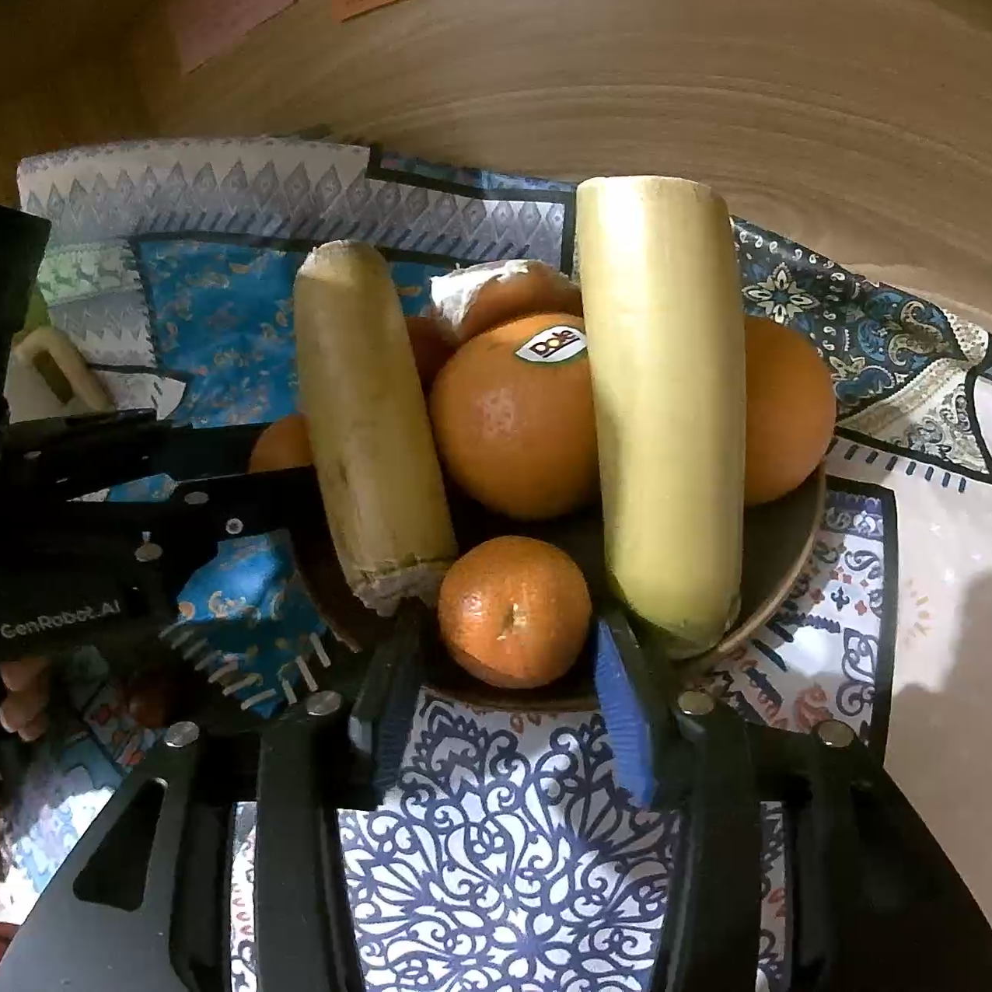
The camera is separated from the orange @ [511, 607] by 9.8 cm.
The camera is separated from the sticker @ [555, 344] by 12.2 cm.
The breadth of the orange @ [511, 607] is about 3.4 cm.
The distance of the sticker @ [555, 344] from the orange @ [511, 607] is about 6.8 cm.
